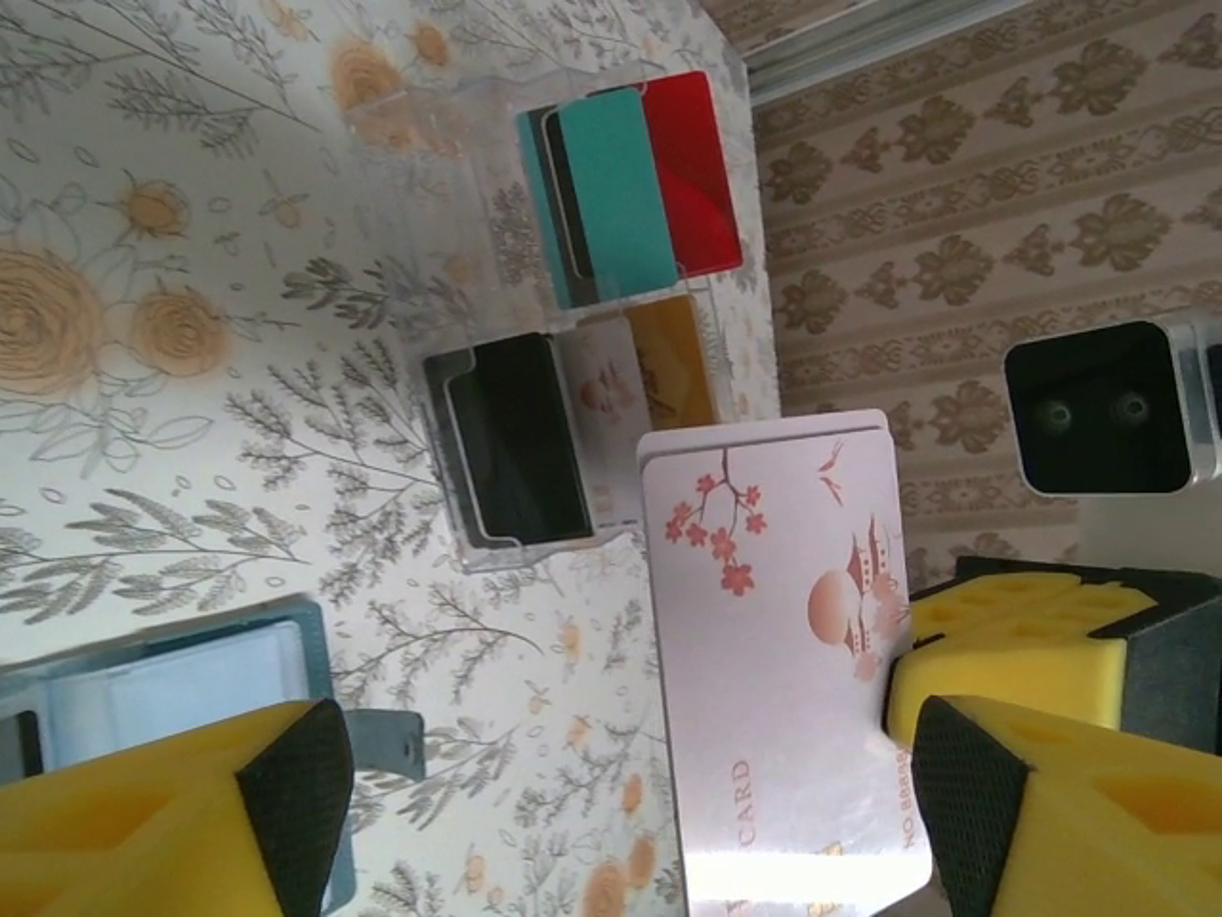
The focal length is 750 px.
Prompt: which of the pink card at column 764, row 612 and the dark card at column 531, row 442 does the camera see from farther away
Answer in a sentence.
Response: The dark card is more distant.

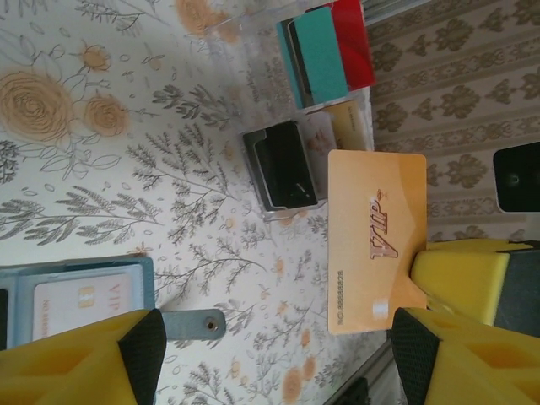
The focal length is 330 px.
Prompt: which of the red card at column 354, row 38 and the orange card at column 375, row 240 does the camera see from farther away
Answer in a sentence.
Response: The red card is more distant.

